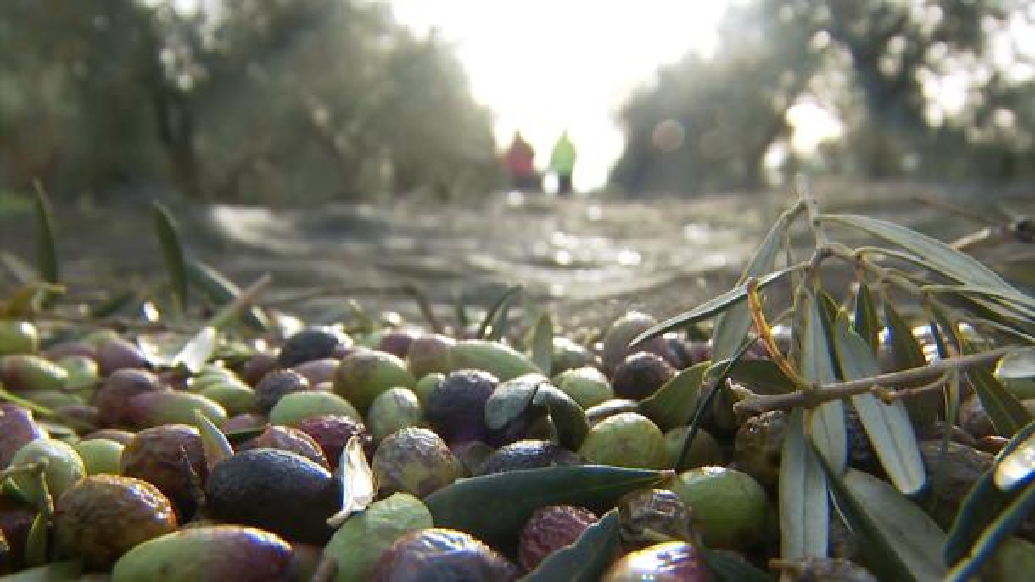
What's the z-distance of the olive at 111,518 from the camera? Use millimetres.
276 mm
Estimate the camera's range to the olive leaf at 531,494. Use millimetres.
274 mm
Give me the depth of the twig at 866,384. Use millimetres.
269 mm
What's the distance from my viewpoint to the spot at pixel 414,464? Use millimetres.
291 mm
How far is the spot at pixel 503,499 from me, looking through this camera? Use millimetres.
274 mm
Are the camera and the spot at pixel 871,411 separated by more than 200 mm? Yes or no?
yes
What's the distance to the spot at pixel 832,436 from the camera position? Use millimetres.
275 mm
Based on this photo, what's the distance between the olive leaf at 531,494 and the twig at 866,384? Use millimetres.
62 mm
